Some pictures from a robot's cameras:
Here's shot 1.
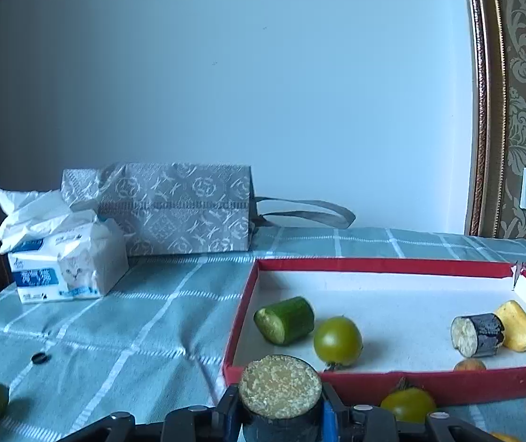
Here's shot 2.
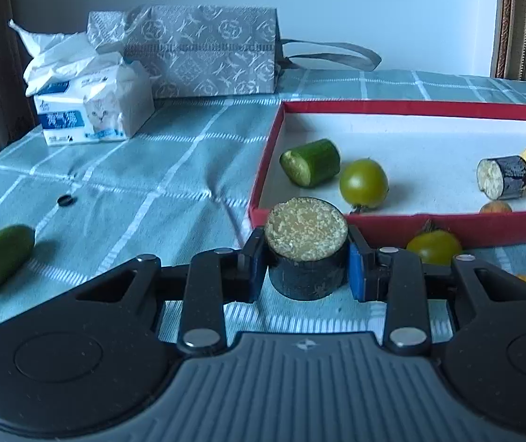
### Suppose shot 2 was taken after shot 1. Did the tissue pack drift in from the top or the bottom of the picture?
the bottom

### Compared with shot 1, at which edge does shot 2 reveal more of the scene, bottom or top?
bottom

